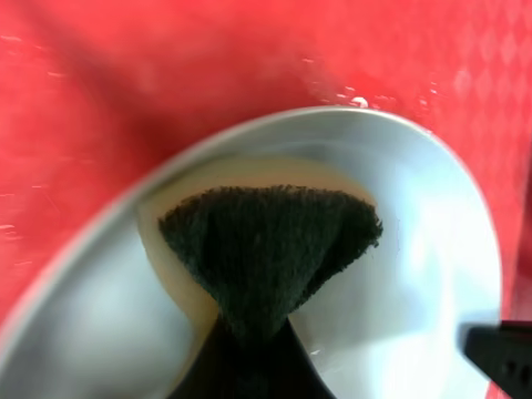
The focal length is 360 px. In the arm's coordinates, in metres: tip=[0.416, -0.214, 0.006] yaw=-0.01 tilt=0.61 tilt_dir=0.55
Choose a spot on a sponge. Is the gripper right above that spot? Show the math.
Sponge: at (270, 249)
Spot straight below the gripper: (226, 306)
Gap right in the image ≈ -0.002 m
Gap up in the image ≈ 0.025 m
Image right, in the arm's axes = (cos(yaw), sin(yaw)) = (cos(-0.01), sin(-0.01)) = (1.000, -0.010)
Image up, in the arm's axes = (-sin(yaw), cos(yaw)) = (0.010, 1.000)
Move = gap right × image right + gap up × image up = -0.002 × (1.000, -0.010) + 0.025 × (0.010, 1.000) = (-0.002, 0.025) m
Goal = tip + move = (0.416, -0.214) + (-0.002, 0.025) = (0.414, -0.189) m
Distance to move = √((-0.002)² + 0.025²) = 0.025 m
Lined up (within 0.02 m)? 0.025 ≥ 0.02, so no
